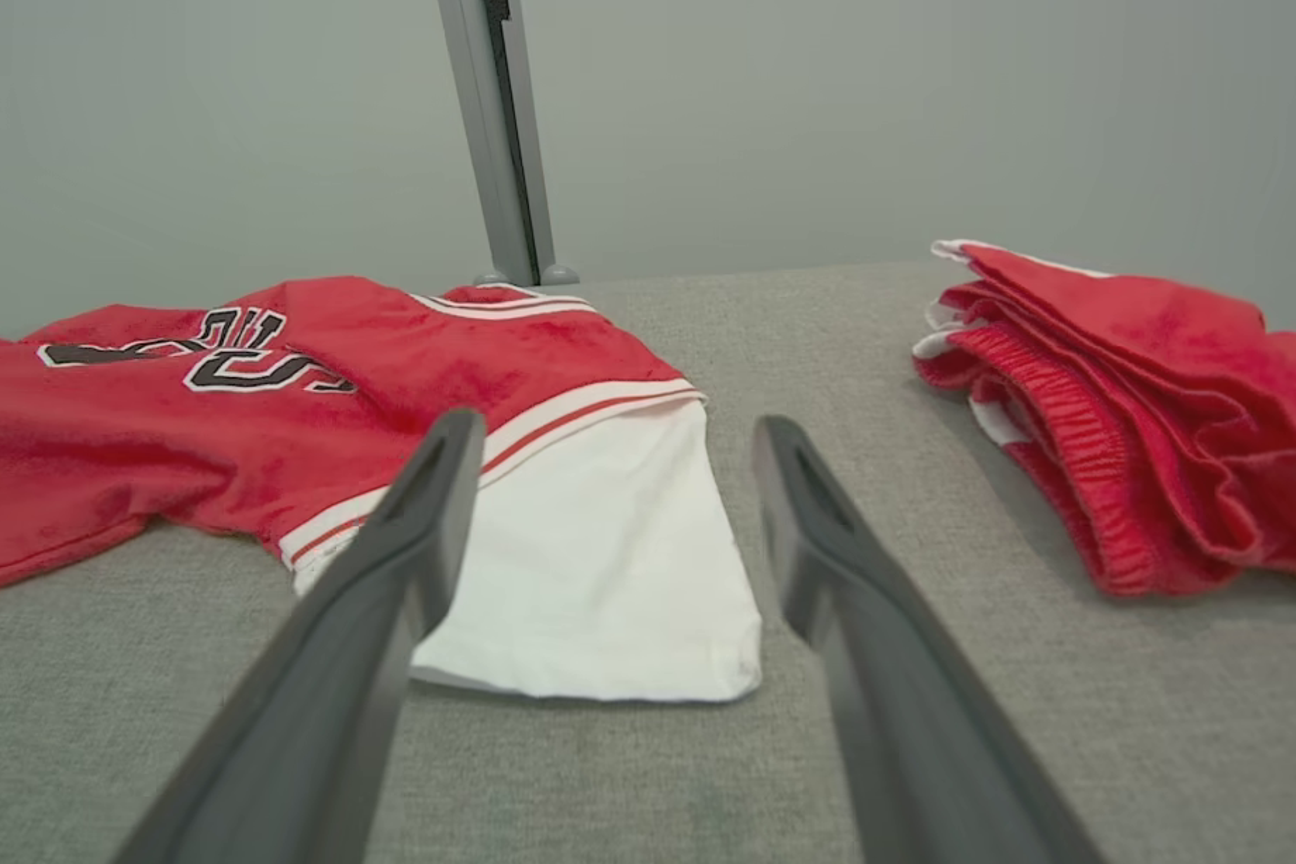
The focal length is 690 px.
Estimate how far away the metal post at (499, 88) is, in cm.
62.5
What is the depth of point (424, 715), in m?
0.177
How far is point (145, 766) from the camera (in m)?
0.171
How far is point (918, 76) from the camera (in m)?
0.584
